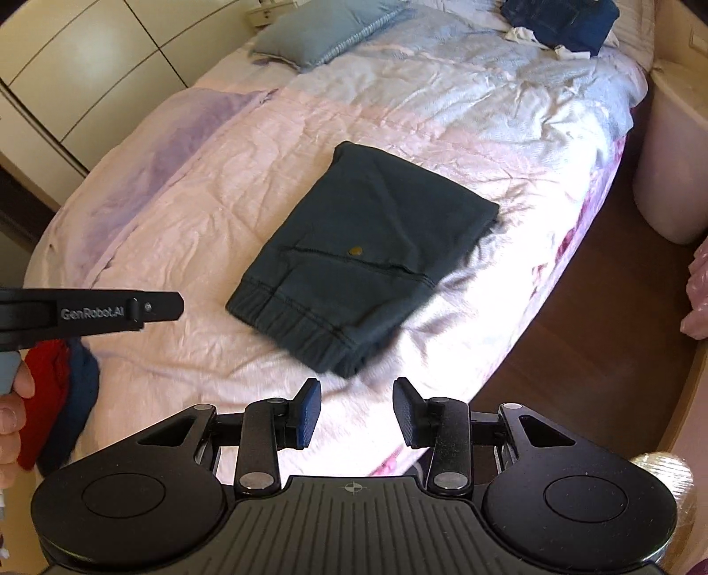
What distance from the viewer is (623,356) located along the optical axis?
0.724 metres

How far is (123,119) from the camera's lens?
4.931ft

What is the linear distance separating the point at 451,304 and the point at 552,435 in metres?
0.301

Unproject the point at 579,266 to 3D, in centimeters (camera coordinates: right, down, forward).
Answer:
(73.9, -12.5, 86.6)

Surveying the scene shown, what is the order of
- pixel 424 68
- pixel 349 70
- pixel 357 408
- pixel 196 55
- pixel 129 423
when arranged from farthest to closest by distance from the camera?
pixel 196 55 > pixel 349 70 > pixel 424 68 > pixel 129 423 > pixel 357 408

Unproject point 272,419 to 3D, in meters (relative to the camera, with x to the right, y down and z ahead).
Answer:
(-0.022, 0.032, 0.085)

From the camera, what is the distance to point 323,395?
14.02 inches

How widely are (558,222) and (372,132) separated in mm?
365

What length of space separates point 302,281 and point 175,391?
0.257 meters

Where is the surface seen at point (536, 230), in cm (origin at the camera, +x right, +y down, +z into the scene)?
(25.1, -10.2, 38.5)

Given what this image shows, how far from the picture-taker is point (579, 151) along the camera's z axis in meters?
0.410

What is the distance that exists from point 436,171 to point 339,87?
0.438m

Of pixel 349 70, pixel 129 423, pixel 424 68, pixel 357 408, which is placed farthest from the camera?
pixel 349 70

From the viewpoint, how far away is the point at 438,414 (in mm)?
93

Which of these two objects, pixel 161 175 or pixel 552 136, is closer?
pixel 552 136

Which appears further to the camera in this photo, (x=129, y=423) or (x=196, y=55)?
(x=196, y=55)

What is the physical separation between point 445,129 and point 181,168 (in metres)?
0.630

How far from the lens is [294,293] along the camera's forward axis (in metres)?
0.345

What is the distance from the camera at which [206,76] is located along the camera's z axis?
1060 millimetres

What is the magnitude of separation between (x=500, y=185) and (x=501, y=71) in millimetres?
396

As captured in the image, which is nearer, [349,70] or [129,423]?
[129,423]

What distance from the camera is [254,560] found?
3.7 cm

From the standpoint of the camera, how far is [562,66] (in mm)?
469
